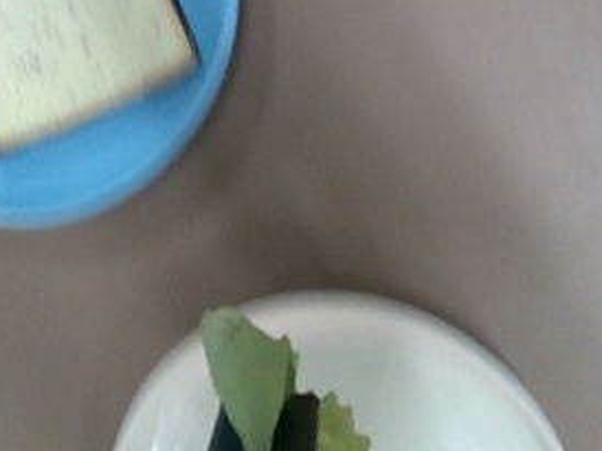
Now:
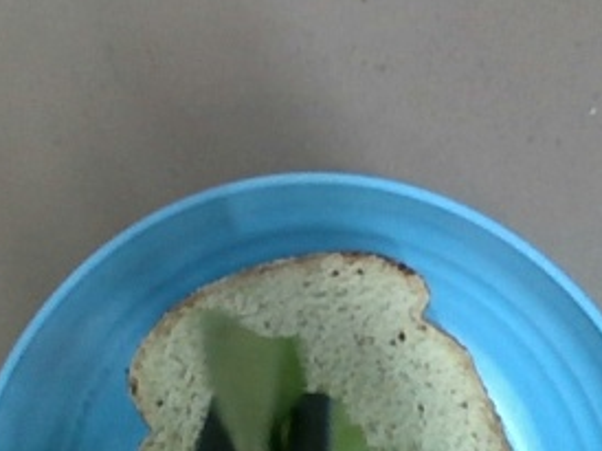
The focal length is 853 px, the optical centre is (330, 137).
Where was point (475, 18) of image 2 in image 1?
out of view
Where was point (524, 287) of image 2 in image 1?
out of view
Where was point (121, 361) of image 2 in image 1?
out of view
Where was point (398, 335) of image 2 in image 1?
out of view
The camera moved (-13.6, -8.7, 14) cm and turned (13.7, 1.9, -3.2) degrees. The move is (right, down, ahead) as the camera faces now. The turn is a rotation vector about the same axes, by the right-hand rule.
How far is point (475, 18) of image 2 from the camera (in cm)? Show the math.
Same point in image 1: out of view, so can't triangulate
Estimated depth: about 27.6 cm
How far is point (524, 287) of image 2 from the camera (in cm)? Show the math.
Same point in image 1: out of view, so can't triangulate
Estimated depth: about 23.4 cm
